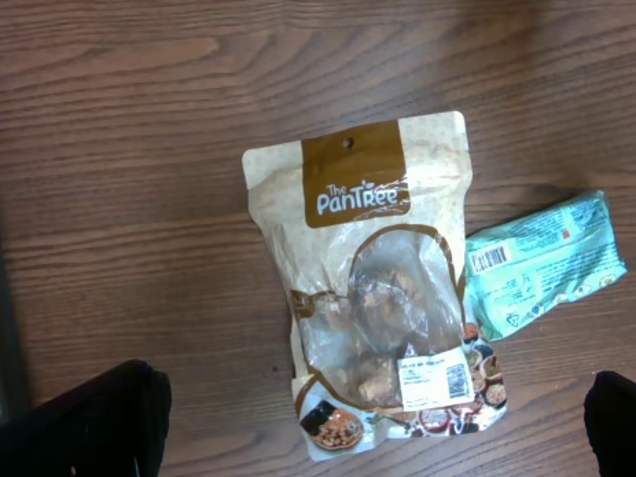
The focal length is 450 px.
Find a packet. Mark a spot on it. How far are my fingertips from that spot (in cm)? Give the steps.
Where the fingertips would meet: at (371, 388), depth ≈ 9.5 cm
Packet: at (356, 190), depth ≈ 29.0 cm
Ahead = object depth - fingertip depth = 29.0 - 9.5 = 19.5 cm
Right of the fingertips ≈ -1.2 cm
Down from the fingertips ≈ -6.0 cm
Straight-line distance = sqrt(ahead^2 + right^2 + down^2) = sqrt(19.5^2 + (-1.2)^2 + (-6.0)^2) = 20.4 cm
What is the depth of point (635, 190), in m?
0.349
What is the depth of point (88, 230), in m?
0.307
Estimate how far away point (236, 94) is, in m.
0.312
